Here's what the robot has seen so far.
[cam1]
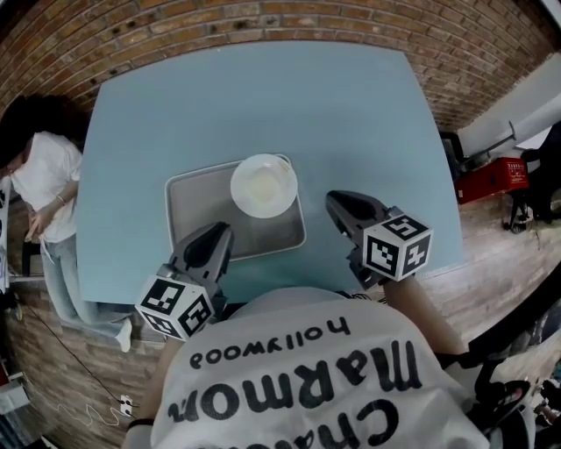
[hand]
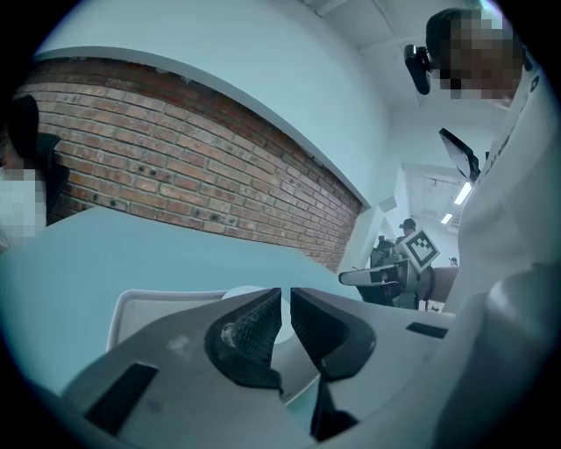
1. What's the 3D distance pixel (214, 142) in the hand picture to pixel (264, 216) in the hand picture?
49.6 centimetres
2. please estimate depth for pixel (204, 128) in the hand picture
49.4 centimetres
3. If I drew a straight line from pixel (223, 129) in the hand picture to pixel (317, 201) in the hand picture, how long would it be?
82.9 centimetres
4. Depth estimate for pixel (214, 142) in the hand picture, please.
54.4 centimetres
